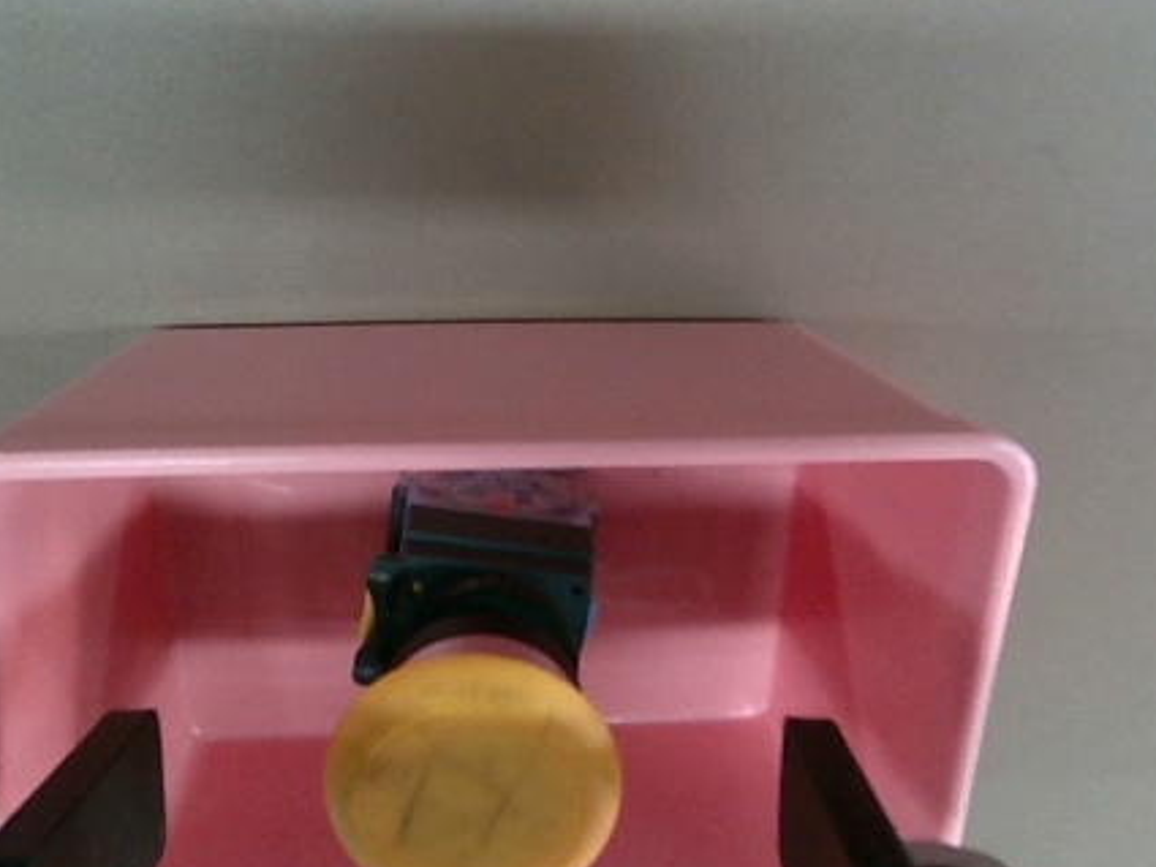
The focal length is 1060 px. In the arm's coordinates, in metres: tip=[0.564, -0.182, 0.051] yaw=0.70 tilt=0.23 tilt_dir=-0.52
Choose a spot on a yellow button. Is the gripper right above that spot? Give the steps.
Yellow button: at (477, 773)
Spot straight below the gripper: (481, 743)
Offset right in the picture ≈ -0.001 m
Offset up in the picture ≈ 0.016 m, after correcting for the viewing angle (in raw pixels, the point is below the landing spot)
Picture right, in the arm's axes = (cos(yaw), sin(yaw)) = (cos(0.70), sin(0.70)) = (0.765, 0.644)
Picture up, in the arm's axes = (-sin(yaw), cos(yaw)) = (-0.644, 0.765)
Move = offset right × picture right + offset up × picture up = -0.001 × (0.765, 0.644) + 0.016 × (-0.644, 0.765) = (-0.011, 0.012) m
New position = tip + move = (0.564, -0.182) + (-0.011, 0.012) = (0.553, -0.170) m
Distance to move = √((-0.011)² + 0.012²) = 0.016 m
Lined up (within 0.02 m)? 0.016 < 0.02, so yes
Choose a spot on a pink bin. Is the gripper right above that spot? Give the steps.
Pink bin: at (923, 547)
Spot straight below the gripper: (481, 743)
Offset right in the picture ≈ 0.070 m
Offset up in the picture ≈ 0.027 m
Picture right, in the arm's axes = (cos(yaw), sin(yaw)) = (cos(0.70), sin(0.70)) = (0.765, 0.644)
Picture up, in the arm's axes = (-sin(yaw), cos(yaw)) = (-0.644, 0.765)
Move = offset right × picture right + offset up × picture up = 0.070 × (0.765, 0.644) + 0.027 × (-0.644, 0.765) = (0.036, 0.066) m
New position = tip + move = (0.564, -0.182) + (0.036, 0.066) = (0.600, -0.116) m
Distance to move = √(0.036² + 0.066²) = 0.075 m
Lined up (within 0.02 m)? 0.075 ≥ 0.02, so no
